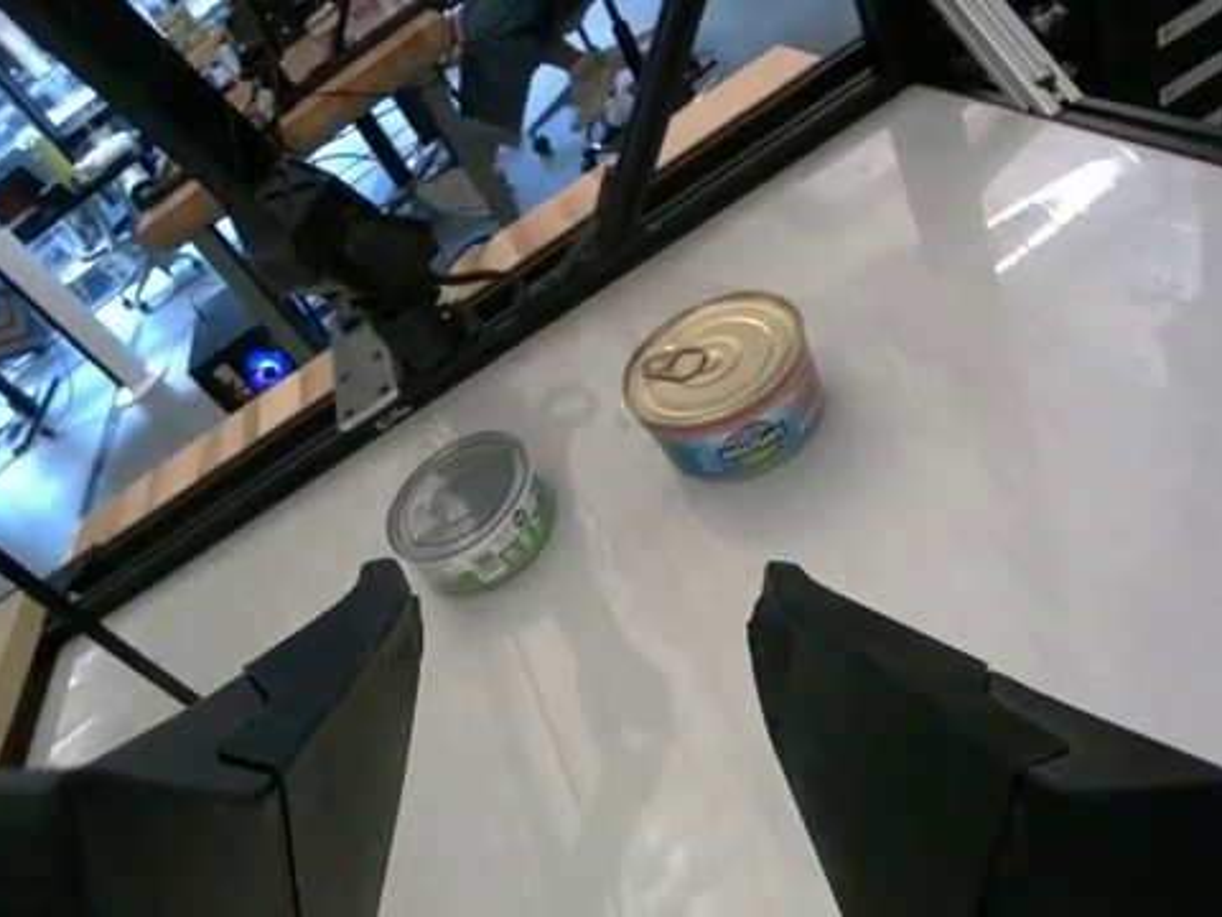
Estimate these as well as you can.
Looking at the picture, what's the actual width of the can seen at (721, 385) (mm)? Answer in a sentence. The estimated width of the can seen at (721, 385) is 78mm.
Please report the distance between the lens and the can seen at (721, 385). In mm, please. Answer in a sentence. In camera coordinates, the can seen at (721, 385) has a depth of 364mm.
